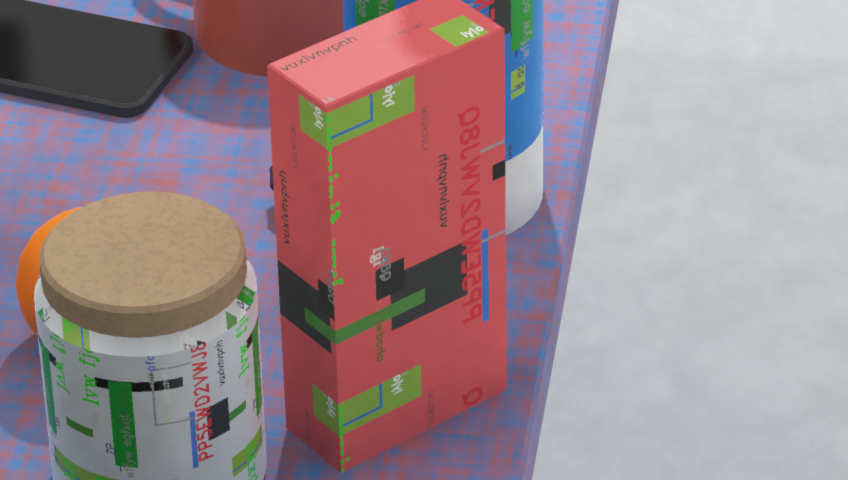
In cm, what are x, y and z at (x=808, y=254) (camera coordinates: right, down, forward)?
(32.8, 1.2, 297.3)

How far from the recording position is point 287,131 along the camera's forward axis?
135.5 cm

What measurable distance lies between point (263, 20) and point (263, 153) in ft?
0.239

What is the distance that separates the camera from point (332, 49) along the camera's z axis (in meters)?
1.355

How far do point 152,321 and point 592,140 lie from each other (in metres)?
0.388

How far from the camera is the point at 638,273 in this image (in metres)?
2.956

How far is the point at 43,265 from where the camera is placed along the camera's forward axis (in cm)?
135.5

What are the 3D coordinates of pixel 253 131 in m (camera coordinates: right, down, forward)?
(-0.080, -0.051, 1.635)

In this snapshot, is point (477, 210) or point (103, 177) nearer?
point (477, 210)

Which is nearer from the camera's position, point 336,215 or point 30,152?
point 336,215

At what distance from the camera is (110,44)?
1.684m

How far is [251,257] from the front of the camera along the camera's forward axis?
155.3 cm

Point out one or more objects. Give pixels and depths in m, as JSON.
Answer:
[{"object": "jar", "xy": [150, 343], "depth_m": 1.340}]

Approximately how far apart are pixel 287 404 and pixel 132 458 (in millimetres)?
97

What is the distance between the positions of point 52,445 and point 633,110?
5.912 ft

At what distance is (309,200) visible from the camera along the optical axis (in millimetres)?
1362

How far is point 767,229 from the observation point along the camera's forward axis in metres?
3.004

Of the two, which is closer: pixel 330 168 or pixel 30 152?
pixel 330 168
